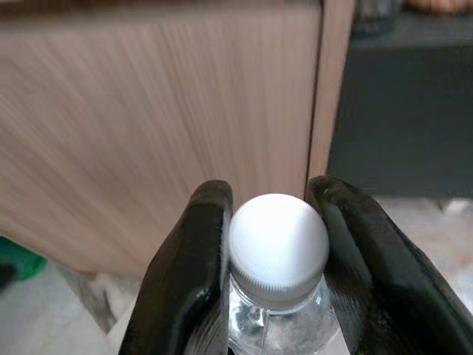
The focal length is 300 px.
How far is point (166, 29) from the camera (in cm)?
18.9
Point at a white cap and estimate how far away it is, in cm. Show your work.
Pixel: (278, 243)
Endpoints: (278, 194), (278, 308)
Apparent size = 308 − 194 = 114 px
True size ≈ 3.0 cm
Depth = focal length × true size ÷ apparent size = 300 × 3.0 ÷ 114 = 7.9 cm
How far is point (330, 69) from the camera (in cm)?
20.3
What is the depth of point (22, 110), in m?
0.266
